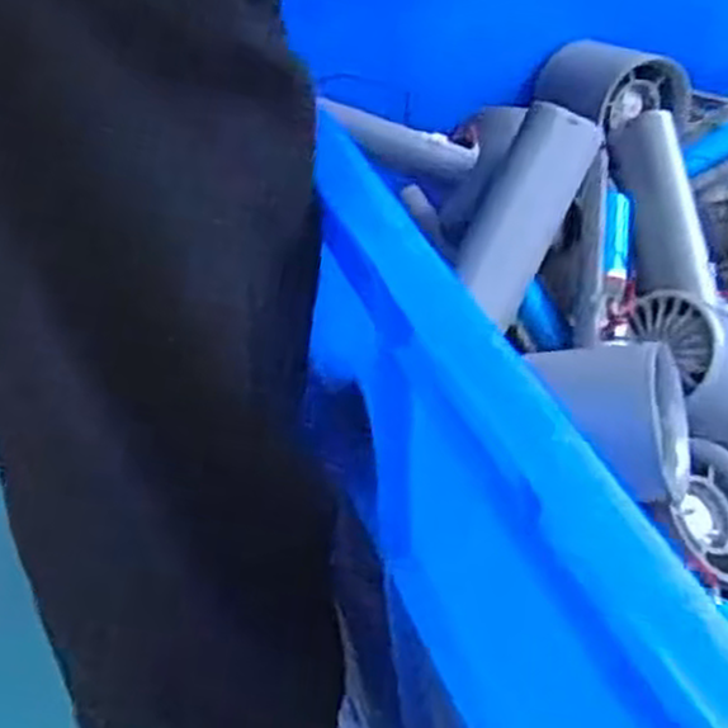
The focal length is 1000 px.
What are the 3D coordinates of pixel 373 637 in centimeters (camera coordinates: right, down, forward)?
(0.2, 13.1, 52.1)

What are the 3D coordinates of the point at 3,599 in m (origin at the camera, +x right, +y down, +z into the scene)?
(-0.265, 0.169, 0.739)

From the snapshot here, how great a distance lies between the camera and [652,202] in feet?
1.53

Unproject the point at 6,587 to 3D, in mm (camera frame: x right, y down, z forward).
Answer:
(-264, 162, 743)

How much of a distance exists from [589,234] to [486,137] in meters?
0.06

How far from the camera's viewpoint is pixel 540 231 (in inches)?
16.85

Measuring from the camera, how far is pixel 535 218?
42.7 centimetres

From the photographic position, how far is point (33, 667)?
72.7cm

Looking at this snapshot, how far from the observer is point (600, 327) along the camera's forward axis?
0.41 metres

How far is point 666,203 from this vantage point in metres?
0.47

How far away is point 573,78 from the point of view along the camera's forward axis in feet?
1.63

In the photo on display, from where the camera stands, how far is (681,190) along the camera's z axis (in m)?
0.47

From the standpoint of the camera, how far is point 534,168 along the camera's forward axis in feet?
1.40
